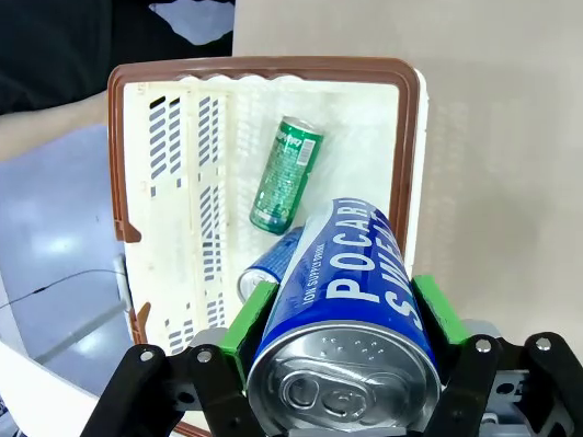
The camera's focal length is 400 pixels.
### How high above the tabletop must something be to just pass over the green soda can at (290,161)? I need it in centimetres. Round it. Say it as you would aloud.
Five centimetres

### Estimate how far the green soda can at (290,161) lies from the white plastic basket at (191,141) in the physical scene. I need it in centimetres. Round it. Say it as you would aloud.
Eleven centimetres

